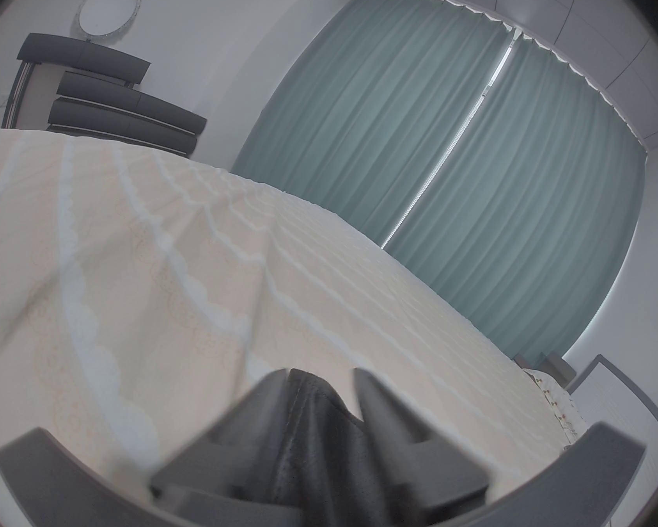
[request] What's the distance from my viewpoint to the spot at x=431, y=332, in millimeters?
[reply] 337 millimeters
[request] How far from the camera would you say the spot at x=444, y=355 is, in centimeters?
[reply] 27.5 centimeters
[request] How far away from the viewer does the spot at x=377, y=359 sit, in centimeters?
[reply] 17.3 centimeters
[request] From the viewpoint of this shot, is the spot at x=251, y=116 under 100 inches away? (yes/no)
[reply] Yes
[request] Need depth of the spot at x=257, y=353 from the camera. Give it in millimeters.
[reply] 107 millimeters
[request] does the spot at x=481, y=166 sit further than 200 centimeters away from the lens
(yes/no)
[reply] No
